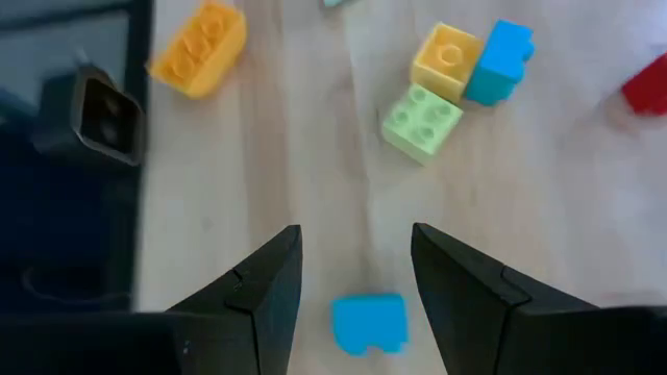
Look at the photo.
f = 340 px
Of the gripper's right or left sides in the wrist camera view, which one has the blue block at column 508, row 50? Return JSON. Answer: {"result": "right"}
Camera's-eye view: which sideways move, left or right, would risk hitting the blue block at column 508, row 50? Return JSON. Answer: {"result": "right"}
